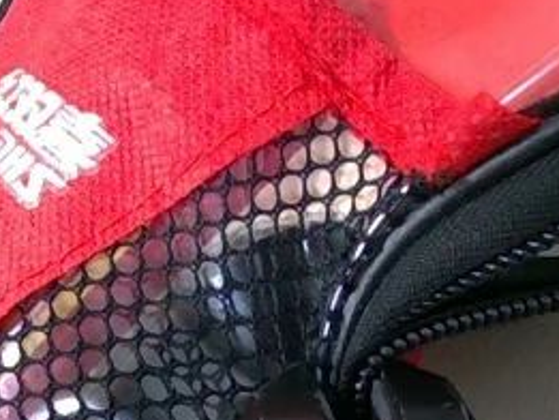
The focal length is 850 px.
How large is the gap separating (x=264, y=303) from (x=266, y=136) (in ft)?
0.07

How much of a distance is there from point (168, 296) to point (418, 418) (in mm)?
37

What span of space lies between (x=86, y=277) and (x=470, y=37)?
55 mm

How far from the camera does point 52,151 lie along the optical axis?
0.11 metres

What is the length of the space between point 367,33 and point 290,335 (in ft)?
0.12

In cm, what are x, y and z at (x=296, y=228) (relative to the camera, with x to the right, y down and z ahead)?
(0.2, 0.2, 9.8)

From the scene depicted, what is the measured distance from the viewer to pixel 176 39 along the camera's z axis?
0.11 meters

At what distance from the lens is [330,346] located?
3.53 inches

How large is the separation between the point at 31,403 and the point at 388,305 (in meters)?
0.05

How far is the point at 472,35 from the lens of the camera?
105 mm

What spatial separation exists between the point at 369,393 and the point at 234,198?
0.03m

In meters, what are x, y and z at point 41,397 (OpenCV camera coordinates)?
(-0.030, 0.024, 0.104)

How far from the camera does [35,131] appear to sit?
116mm

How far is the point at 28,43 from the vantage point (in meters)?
0.12

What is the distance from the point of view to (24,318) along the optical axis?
10.7 cm

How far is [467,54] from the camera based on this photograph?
0.10 meters

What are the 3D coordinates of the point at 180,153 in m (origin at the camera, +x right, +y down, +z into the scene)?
(-0.012, -0.007, 0.104)

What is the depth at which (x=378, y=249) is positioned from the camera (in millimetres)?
90
